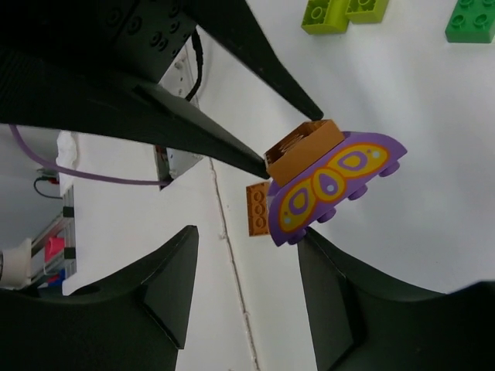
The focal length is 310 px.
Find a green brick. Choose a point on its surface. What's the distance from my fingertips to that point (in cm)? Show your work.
Where the fingertips would meet: pixel (247, 233), depth ≈ 14.9 cm
Green brick: pixel (326, 17), depth ≈ 32.2 cm
Forward = object depth - fingertip depth = 32.2 - 14.9 = 17.3 cm
Right of the fingertips ≈ 8.1 cm
Down from the fingertips ≈ -20.5 cm
Distance = √(forward² + right² + down²) = √(17.3² + 8.1² + (-20.5)²) = 28.0 cm
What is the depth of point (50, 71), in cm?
8.3
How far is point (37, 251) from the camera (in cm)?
89.2
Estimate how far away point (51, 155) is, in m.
1.13
